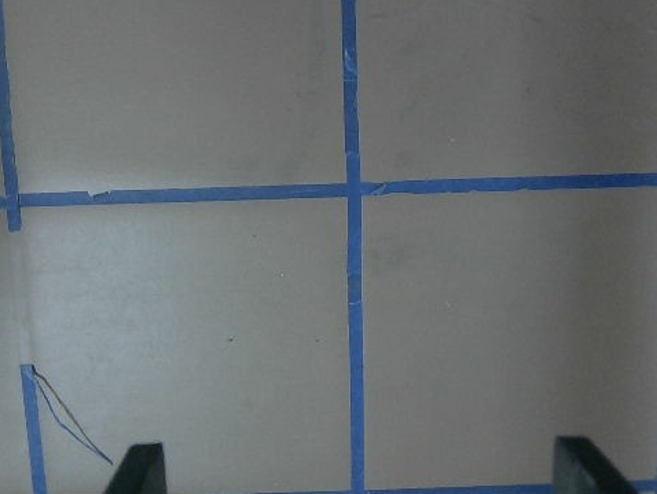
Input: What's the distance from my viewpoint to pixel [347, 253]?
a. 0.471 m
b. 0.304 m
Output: a.
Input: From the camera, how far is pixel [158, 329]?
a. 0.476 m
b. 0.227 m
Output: a.
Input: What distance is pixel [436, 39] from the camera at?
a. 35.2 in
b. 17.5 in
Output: b.
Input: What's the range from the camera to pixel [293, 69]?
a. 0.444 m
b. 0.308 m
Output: a.
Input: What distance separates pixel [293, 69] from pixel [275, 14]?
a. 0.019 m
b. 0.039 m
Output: b.
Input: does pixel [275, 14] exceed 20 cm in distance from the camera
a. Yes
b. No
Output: a.
